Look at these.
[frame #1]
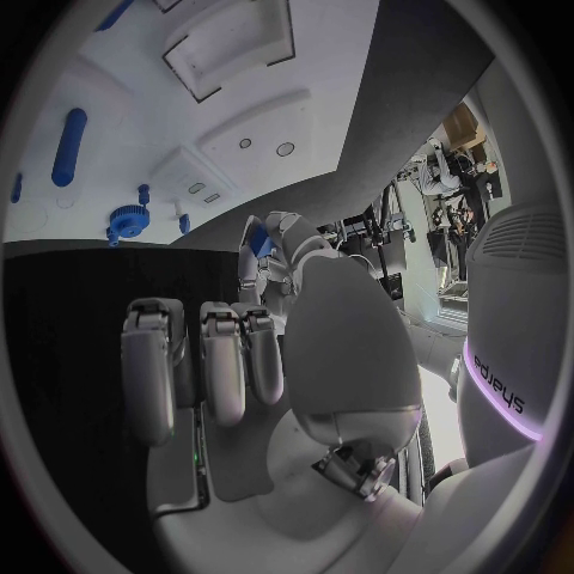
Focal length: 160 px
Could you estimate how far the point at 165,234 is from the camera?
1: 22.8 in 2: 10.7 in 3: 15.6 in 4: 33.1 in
2
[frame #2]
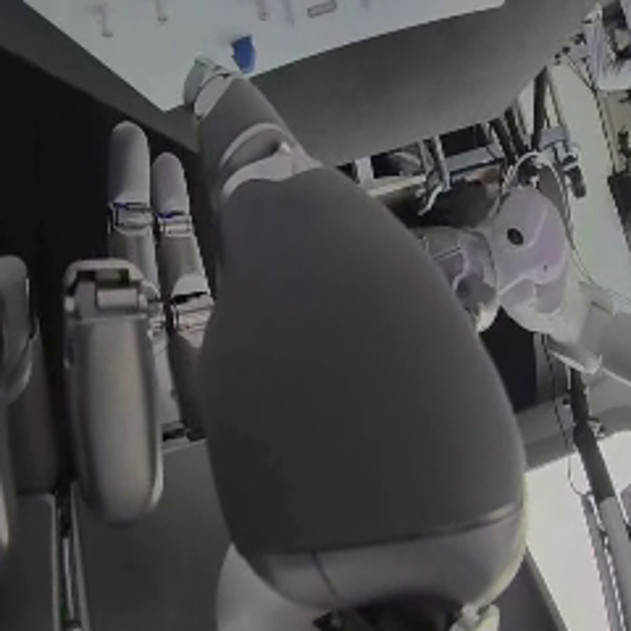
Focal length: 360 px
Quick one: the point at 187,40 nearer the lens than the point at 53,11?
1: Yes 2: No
2
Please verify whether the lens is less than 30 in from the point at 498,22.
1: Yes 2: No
1
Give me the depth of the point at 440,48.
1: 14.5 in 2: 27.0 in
1
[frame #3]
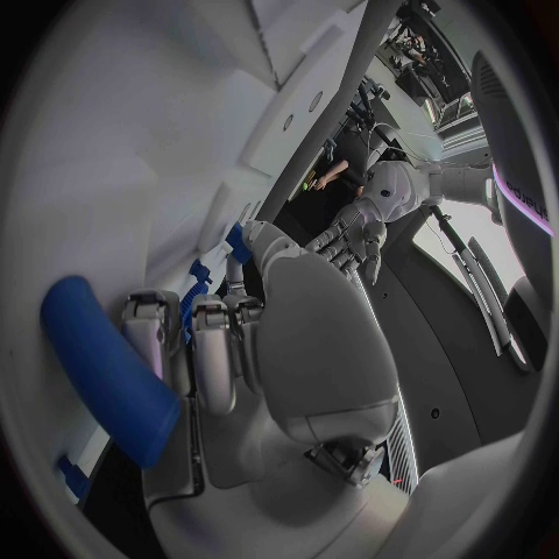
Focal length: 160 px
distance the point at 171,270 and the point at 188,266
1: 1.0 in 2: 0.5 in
1
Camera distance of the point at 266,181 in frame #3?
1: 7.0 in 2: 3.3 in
1
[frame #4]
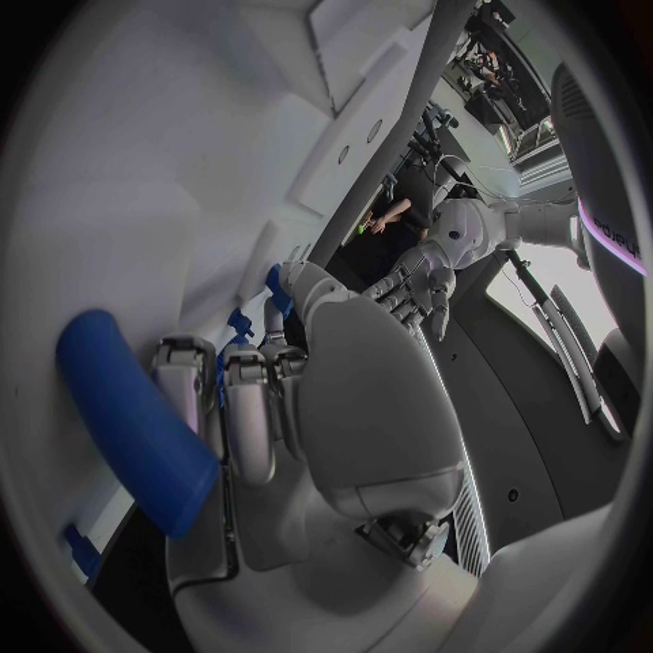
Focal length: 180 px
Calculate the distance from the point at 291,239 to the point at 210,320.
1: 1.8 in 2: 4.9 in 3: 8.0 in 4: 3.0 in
4
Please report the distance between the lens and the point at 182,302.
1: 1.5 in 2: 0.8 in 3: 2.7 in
3
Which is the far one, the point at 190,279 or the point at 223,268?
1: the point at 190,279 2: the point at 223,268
2
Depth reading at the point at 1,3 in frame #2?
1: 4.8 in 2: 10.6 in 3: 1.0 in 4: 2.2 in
1
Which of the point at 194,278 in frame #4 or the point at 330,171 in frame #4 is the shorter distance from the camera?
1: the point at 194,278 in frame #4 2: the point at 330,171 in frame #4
1
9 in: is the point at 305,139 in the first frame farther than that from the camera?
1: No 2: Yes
1
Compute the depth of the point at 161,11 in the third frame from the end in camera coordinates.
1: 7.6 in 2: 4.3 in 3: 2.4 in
1
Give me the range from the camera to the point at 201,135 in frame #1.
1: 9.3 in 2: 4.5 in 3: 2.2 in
2
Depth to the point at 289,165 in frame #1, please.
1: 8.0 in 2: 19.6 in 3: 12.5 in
1
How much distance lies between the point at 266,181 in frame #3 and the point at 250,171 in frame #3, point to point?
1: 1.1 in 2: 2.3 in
2
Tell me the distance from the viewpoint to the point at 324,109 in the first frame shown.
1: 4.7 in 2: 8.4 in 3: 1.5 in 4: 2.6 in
1
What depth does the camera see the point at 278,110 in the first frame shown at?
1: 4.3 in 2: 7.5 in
1
